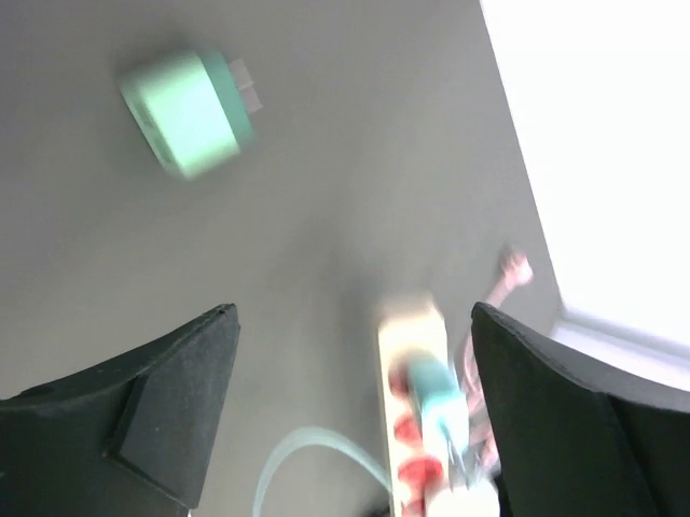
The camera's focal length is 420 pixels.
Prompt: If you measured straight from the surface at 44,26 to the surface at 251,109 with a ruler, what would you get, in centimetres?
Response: 10.2

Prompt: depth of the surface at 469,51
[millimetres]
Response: 411

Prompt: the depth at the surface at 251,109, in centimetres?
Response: 24.5

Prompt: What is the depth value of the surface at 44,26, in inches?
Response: 6.5

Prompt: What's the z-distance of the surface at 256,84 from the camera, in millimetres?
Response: 243

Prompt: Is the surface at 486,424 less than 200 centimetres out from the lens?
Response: yes

